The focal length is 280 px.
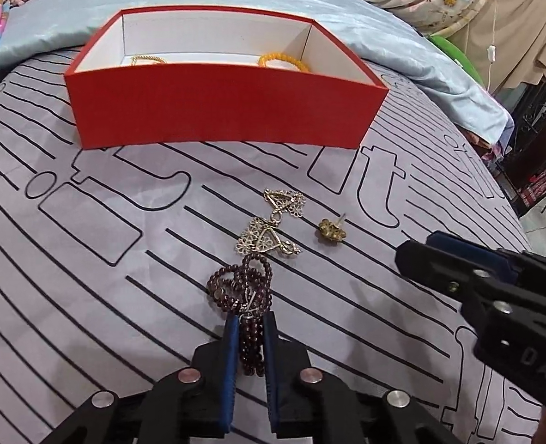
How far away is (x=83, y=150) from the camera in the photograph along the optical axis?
6.79 inches

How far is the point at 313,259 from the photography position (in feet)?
0.553

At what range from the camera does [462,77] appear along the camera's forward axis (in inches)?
22.37

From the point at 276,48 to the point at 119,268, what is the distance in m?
0.312

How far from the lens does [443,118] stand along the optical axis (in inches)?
14.77

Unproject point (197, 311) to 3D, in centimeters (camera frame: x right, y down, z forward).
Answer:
(-3.8, 4.5, 13.4)

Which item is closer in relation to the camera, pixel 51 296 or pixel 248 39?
pixel 51 296

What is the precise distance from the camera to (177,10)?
0.239 m

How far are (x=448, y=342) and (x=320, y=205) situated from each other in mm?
134

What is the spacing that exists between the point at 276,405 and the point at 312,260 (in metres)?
0.107

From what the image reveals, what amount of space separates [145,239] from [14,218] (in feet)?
0.324

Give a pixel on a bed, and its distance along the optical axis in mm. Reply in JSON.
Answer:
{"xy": [74, 316], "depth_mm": 113}

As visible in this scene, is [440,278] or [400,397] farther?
[440,278]

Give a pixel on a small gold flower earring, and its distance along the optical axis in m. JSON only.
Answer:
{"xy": [330, 229], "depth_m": 0.178}

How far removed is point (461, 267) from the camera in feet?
0.338

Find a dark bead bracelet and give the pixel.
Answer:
[245,288]

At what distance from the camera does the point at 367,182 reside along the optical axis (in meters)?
0.219

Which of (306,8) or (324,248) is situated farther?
(306,8)

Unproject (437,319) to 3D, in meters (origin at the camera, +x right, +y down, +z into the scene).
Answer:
(0.116, 0.064, 0.166)

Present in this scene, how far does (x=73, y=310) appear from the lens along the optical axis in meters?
0.114
